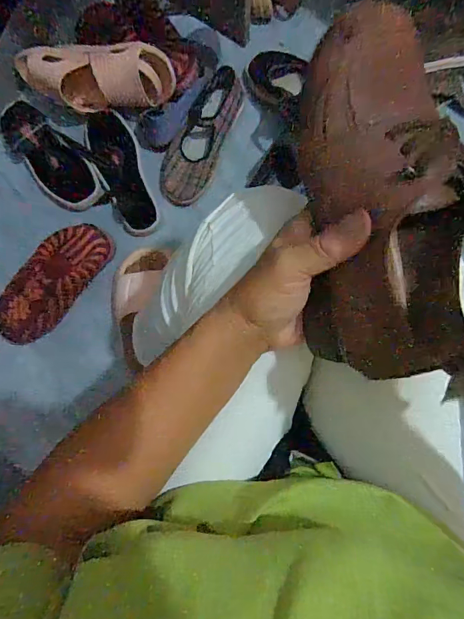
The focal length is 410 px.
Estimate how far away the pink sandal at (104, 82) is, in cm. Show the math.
Opposite edges: (20, 77), (174, 70)
Physical span ≈ 26.3 cm
Span in pixels = √((174 - 20)² + (77 - 70)²) = 154 px
Depth = focal length × physical span / span in pixels = 410 × 26.3 / 154 = 70.0 cm
